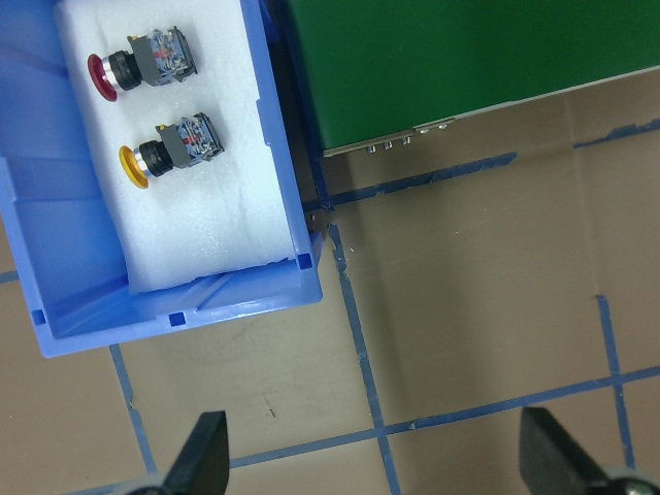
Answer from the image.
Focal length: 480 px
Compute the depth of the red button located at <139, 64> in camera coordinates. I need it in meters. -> Approximately 0.388 m
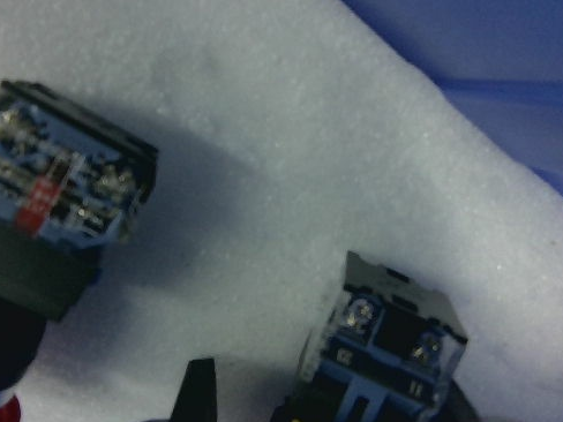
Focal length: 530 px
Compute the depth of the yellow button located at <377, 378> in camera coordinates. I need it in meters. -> Approximately 0.125 m
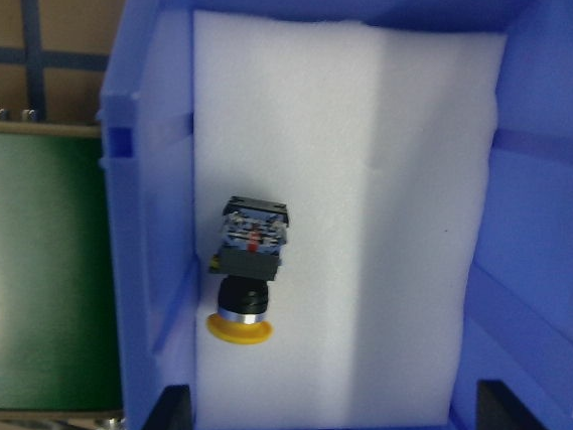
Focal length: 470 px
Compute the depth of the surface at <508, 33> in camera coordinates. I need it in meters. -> Approximately 0.261 m
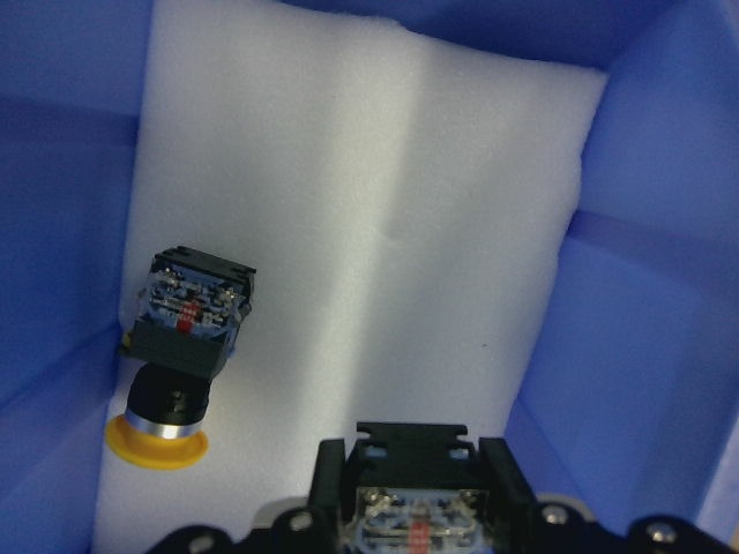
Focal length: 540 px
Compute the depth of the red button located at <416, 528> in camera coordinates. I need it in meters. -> Approximately 0.111 m
